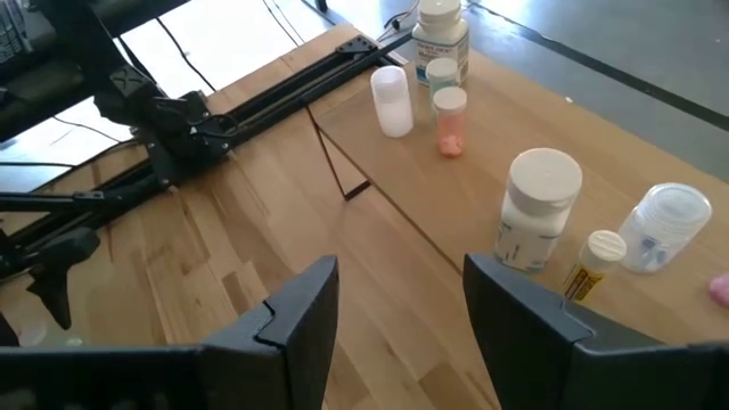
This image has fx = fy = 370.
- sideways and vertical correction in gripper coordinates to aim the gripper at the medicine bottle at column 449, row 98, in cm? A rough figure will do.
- 5 centimeters right, 3 centimeters up
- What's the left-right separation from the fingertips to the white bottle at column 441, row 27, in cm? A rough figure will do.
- 5 centimeters right
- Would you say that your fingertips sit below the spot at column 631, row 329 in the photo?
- no
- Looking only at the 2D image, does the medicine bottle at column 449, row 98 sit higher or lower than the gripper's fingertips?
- higher
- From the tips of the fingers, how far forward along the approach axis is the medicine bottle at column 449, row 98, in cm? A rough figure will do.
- approximately 21 centimeters
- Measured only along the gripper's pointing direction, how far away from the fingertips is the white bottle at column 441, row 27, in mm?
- approximately 281 millimeters
